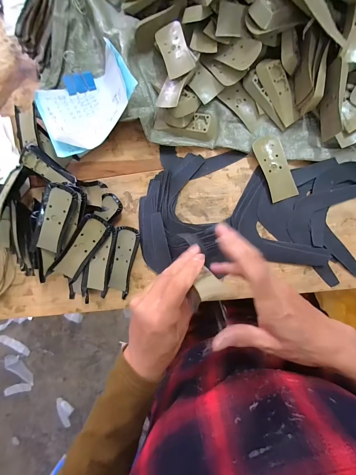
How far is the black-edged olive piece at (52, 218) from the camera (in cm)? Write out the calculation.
Edges: (65, 184), (46, 250)
Real size ≈ 10.6 cm
Size in the image = sqrt((65 - 46)^2 + (250 - 184)^2) = 69 px
Focal length ≈ 220 px
Distance = focal length * real size / size in the image = 220 * 10.6 / 69 = 33.8 cm
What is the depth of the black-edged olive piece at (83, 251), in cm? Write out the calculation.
Edges: (101, 218), (63, 275)
Real size ≈ 10.8 cm
Size in the image = sqrt((101 - 63)^2 + (275 - 218)^2) = 69 px
Distance = focal length * real size / size in the image = 220 * 10.8 / 69 = 34.4 cm
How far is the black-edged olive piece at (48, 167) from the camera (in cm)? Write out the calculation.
Edges: (22, 151), (75, 183)
Real size ≈ 10.6 cm
Size in the image = sqrt((75 - 22)^2 + (183 - 151)^2) = 62 px
Distance = focal length * real size / size in the image = 220 * 10.6 / 62 = 37.6 cm
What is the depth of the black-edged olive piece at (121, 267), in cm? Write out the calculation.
Edges: (133, 228), (121, 298)
Real size ≈ 11.8 cm
Size in the image = sqrt((133 - 121)^2 + (298 - 228)^2) = 71 px
Distance = focal length * real size / size in the image = 220 * 11.8 / 71 = 36.6 cm
